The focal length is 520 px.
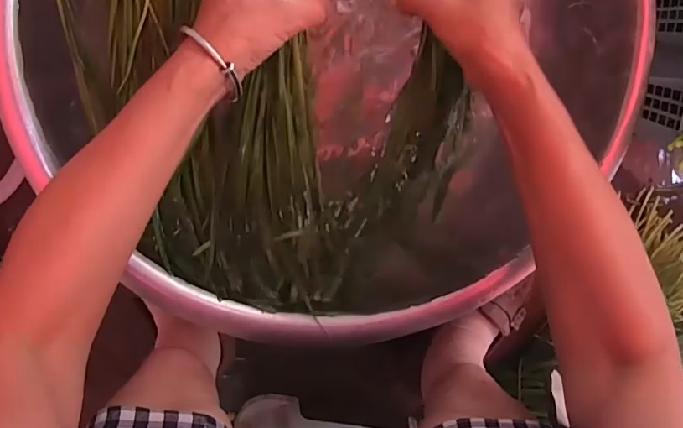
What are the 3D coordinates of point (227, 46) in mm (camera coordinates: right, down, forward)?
(-73, -105, 311)

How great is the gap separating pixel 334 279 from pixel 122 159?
8.94 inches

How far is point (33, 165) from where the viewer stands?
0.373 metres

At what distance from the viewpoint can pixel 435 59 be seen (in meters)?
0.375

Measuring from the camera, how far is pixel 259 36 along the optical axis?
0.320 m

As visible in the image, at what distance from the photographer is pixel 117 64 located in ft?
1.196

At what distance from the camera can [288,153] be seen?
40.9 cm

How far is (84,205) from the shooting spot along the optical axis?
268 millimetres

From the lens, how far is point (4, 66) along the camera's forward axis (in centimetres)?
34.9

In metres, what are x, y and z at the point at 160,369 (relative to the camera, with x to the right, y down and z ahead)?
(-0.161, 0.142, 0.431)

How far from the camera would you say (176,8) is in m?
0.356

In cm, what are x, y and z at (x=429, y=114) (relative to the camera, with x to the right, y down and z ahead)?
(6.9, -7.7, 39.8)

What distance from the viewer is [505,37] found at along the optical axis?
310 millimetres
